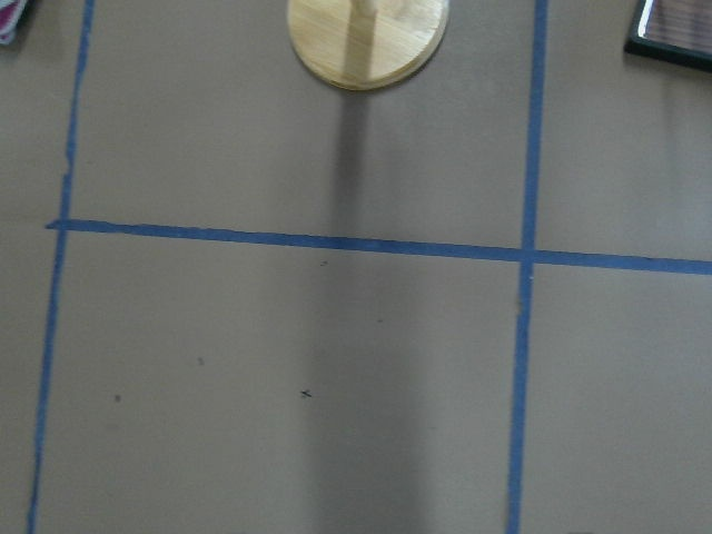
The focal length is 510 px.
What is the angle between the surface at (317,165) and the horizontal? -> 0 deg
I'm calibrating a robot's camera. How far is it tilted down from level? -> 80 deg
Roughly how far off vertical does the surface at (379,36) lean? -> 87 deg
